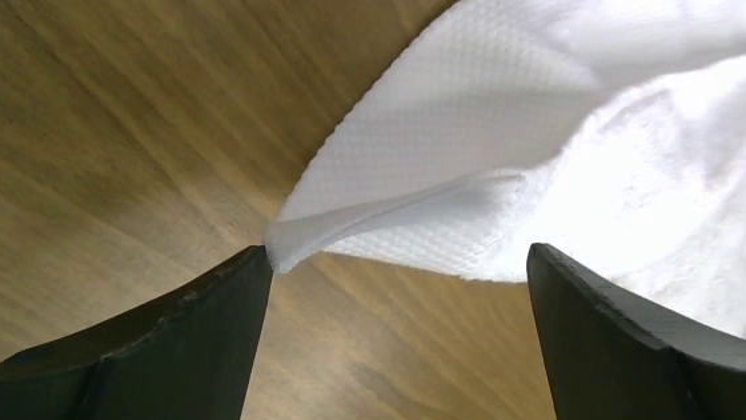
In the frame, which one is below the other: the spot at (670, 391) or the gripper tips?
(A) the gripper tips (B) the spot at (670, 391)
B
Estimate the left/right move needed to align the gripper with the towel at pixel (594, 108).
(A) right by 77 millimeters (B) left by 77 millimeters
A
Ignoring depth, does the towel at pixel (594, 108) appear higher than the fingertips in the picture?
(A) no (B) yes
B
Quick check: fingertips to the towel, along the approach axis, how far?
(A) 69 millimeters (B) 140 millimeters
A
